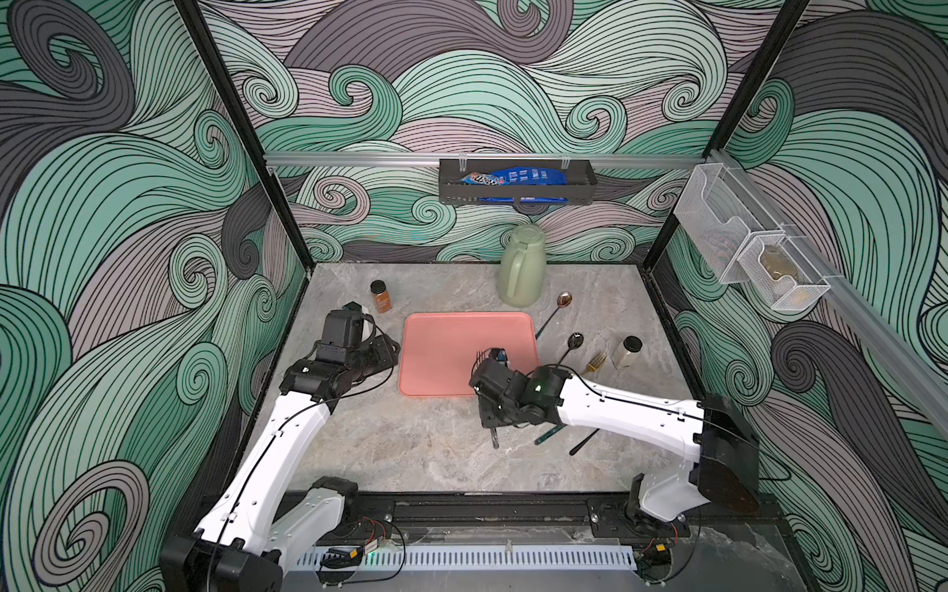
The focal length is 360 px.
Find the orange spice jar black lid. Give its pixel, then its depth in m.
(378, 286), 1.040 m
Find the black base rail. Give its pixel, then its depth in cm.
(487, 512), 76.6 cm
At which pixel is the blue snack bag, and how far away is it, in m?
(514, 175), 0.943 m
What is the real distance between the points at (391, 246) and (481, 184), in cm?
44.7
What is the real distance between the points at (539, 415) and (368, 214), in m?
0.847
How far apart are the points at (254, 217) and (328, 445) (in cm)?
62.6
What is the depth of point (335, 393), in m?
0.525
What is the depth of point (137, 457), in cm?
61.6
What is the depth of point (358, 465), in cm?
81.9
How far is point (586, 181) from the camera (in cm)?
95.7
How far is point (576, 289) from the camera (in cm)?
117.4
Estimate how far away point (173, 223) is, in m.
0.696
